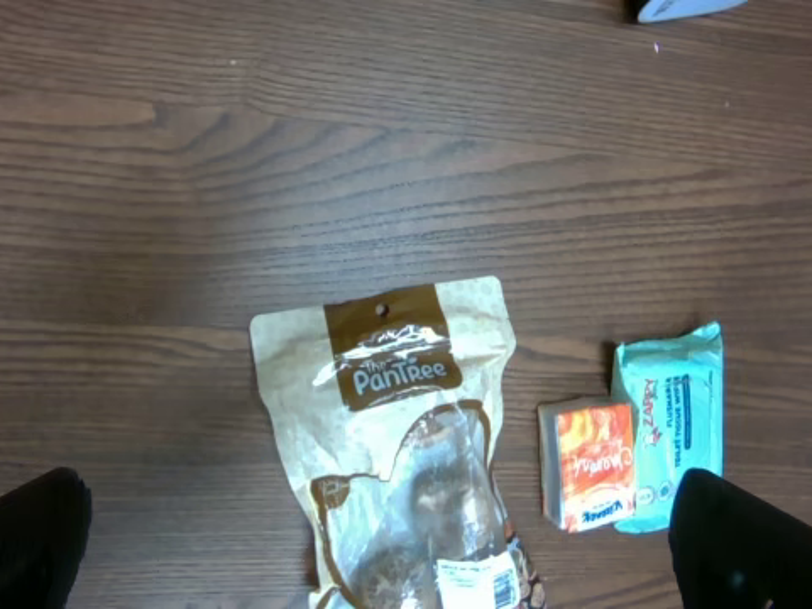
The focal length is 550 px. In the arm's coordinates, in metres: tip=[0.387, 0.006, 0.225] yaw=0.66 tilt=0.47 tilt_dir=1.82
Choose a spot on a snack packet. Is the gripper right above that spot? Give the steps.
Snack packet: at (381, 364)
Going straight down, the gripper lands at: (289, 353)
Offset right in the image ≈ 0.051 m
Offset up in the image ≈ -0.006 m
Image right, in the arm's axes = (cos(yaw), sin(yaw)) = (cos(0.66), sin(0.66)) = (0.790, 0.613)
Image up, in the arm's axes = (-sin(yaw), cos(yaw)) = (-0.613, 0.790)
Move = offset right * image right + offset up * image up = 0.051 * (0.790, 0.613) + (-0.006) * (-0.613, 0.790) = (0.044, 0.027) m
Goal = tip + move = (0.387, 0.006) + (0.044, 0.027) = (0.431, 0.033) m
Length of the move = sqrt(0.044^2 + 0.027^2) = 0.052 m
Lined up (within 0.02 m)? 0.052 >= 0.02, so no
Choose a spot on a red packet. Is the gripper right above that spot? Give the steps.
Red packet: at (589, 472)
Going straight down, the gripper lands at: (289, 353)
Offset right in the image ≈ 0.182 m
Offset up in the image ≈ -0.073 m
Image right, in the arm's axes = (cos(yaw), sin(yaw)) = (cos(0.66), sin(0.66)) = (0.790, 0.613)
Image up, in the arm's axes = (-sin(yaw), cos(yaw)) = (-0.613, 0.790)
Move = offset right * image right + offset up * image up = 0.182 * (0.790, 0.613) + (-0.073) * (-0.613, 0.790) = (0.189, 0.054) m
Goal = tip + move = (0.387, 0.006) + (0.189, 0.054) = (0.576, 0.060) m
Length of the move = sqrt(0.189^2 + 0.054^2) = 0.197 m
Lined up (within 0.02 m)? 0.197 >= 0.02, so no
